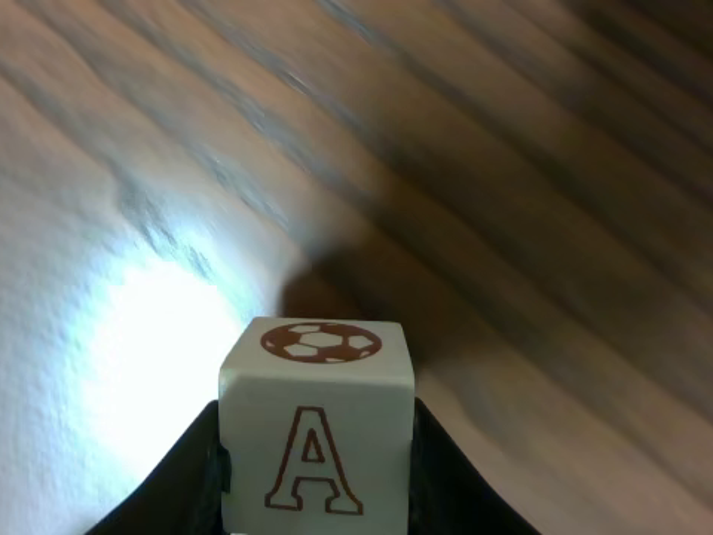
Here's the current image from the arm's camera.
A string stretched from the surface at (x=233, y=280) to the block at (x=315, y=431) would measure 0.04 m.
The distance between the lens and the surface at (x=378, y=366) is 0.08 m.
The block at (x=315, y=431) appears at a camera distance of 0.08 m.
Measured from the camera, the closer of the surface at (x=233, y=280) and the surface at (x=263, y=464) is the surface at (x=263, y=464).
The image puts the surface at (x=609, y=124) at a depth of 0.10 m.
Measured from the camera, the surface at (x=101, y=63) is 0.10 m away.
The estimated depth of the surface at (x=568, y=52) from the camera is 0.10 m.
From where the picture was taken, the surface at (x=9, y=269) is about 0.11 m away.
